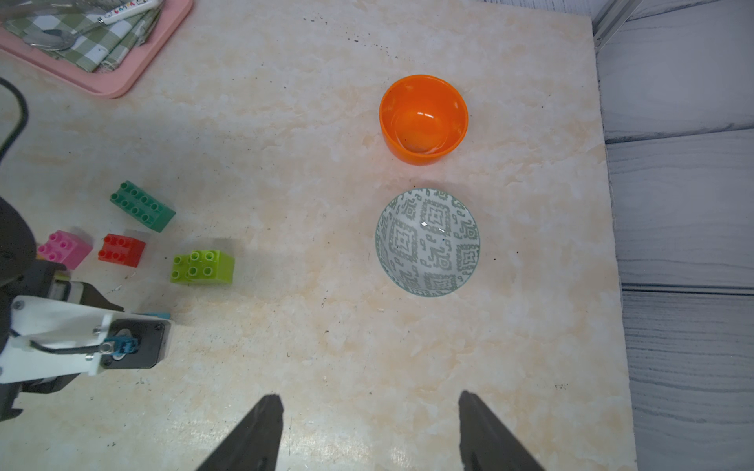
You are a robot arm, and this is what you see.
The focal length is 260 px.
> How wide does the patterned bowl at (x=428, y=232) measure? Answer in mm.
About 126 mm.
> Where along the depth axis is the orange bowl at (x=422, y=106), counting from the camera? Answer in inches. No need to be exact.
About 15 in.
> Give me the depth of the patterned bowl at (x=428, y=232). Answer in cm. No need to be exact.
About 34 cm.
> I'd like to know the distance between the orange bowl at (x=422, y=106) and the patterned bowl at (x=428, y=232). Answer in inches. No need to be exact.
About 7 in.
